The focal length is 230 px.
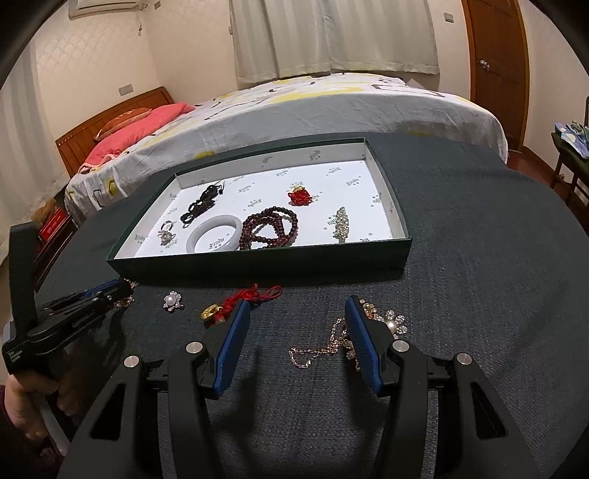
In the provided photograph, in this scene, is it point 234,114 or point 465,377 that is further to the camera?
point 234,114

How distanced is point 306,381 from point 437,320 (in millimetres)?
99

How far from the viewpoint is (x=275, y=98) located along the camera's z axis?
1.819 ft

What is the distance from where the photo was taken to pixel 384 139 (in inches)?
15.35

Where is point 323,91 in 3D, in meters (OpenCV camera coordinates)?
(0.069, -0.410, 0.492)

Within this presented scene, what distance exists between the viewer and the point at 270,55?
1.314 m

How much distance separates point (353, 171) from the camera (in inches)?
11.30

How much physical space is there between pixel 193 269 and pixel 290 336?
10.6cm

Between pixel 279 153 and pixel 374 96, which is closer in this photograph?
pixel 279 153

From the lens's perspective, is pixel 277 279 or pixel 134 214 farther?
pixel 134 214

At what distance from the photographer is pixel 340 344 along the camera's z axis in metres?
0.137

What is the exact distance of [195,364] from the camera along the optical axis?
0.068 m

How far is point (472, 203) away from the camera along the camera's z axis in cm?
20.4

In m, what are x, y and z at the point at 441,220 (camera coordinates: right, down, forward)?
(0.147, -0.028, 0.197)

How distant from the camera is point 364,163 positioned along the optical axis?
297 mm

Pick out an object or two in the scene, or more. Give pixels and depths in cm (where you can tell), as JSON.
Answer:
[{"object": "thin gold chain", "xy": [314, 354]}, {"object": "red knot charm", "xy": [299, 196], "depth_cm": 24.8}]

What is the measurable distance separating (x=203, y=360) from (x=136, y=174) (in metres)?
0.862

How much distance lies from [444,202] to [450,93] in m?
1.999
